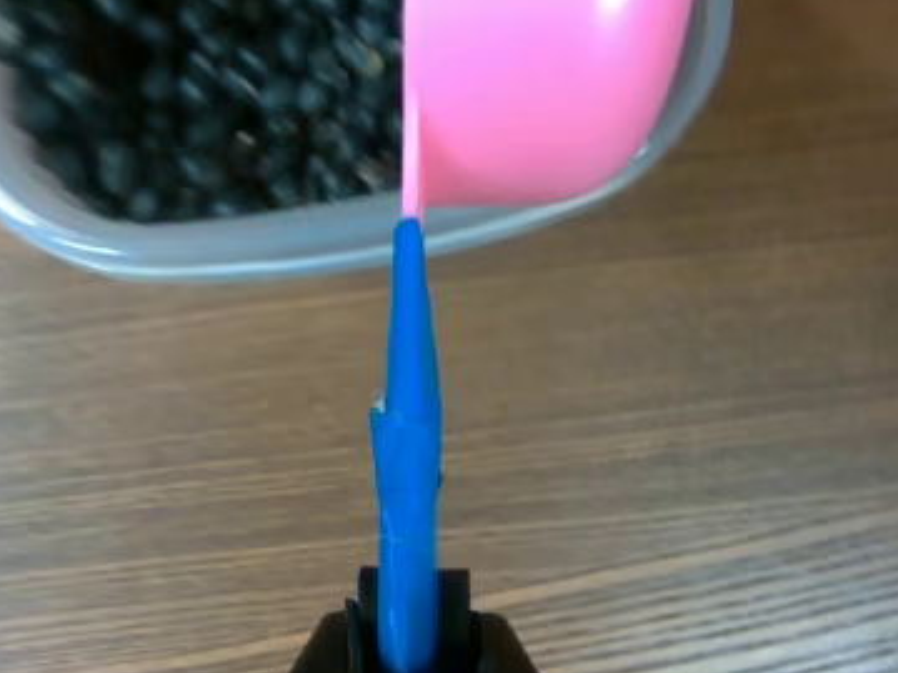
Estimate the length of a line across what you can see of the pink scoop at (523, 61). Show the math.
Real span ≈ 3.8 cm
Edge pixels: (406, 61), (676, 61)
Span in the image = 676 - 406 = 270 px
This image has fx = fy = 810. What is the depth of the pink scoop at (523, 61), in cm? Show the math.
Distance = focal length * real span / span in the image = 810 * 3.8 / 270 = 11.4 cm
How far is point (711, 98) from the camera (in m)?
0.24
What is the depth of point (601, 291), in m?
0.24
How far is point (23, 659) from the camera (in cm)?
22.4
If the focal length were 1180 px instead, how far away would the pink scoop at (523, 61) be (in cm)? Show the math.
Distance = focal length * real span / span in the image = 1180 * 3.8 / 270 = 16.6 cm
